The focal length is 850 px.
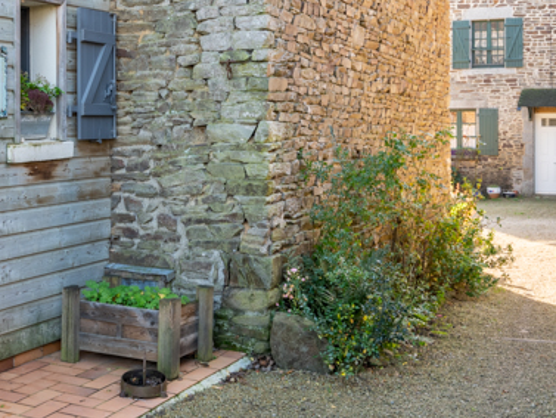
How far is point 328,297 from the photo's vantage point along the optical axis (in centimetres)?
597

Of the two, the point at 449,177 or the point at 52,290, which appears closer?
the point at 52,290

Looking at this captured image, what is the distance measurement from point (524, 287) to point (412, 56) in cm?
269

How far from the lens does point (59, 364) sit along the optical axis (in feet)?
18.3

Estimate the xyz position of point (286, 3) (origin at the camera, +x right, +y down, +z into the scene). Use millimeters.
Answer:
(61, -1476, 6018)

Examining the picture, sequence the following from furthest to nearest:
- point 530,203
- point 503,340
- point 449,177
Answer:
point 530,203
point 449,177
point 503,340

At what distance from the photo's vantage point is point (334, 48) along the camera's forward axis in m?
7.02

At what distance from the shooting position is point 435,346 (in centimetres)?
658

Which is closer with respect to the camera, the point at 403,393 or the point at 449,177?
the point at 403,393

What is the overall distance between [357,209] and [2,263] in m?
2.77

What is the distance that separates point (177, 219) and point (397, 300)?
1.69 meters

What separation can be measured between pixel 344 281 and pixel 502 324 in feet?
6.71

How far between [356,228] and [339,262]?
890mm

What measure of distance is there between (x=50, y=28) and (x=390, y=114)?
4055 millimetres

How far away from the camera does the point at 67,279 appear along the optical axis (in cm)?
583

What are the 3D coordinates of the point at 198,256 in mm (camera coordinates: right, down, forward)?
(-570, 321, 6067)

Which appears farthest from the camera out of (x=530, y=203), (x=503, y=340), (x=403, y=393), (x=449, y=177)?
(x=530, y=203)

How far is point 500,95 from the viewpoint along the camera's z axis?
1891cm

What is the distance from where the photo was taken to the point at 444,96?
11.2 metres

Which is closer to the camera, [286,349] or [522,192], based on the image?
[286,349]

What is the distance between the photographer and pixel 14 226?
529cm

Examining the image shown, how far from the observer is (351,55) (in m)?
7.45

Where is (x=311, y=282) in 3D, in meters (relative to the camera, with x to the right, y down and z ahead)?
(0.23, 0.50, 6.09)
